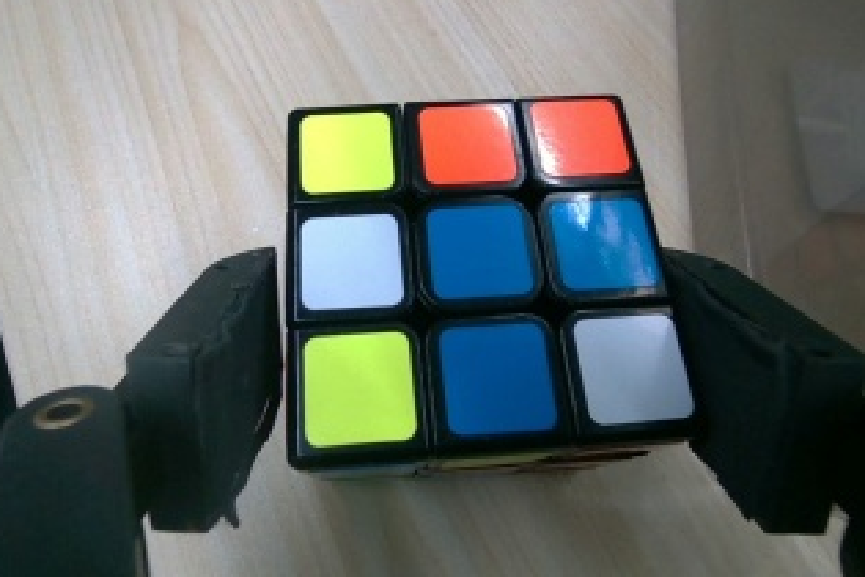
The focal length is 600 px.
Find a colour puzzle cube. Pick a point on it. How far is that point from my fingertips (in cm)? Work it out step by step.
Where the fingertips would meet: at (455, 281), depth ≈ 11.2 cm
Colour puzzle cube: at (484, 347), depth ≈ 8.3 cm
Ahead = object depth - fingertip depth = 8.3 - 11.2 = -2.9 cm
Right of the fingertips ≈ 0.2 cm
Down from the fingertips ≈ 0.7 cm
Total distance = √(ahead² + right² + down²) = √((-2.9)² + 0.2² + 0.7²) = 3.0 cm
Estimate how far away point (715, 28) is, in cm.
18.1
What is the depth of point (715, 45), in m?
0.178
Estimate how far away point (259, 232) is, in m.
0.151
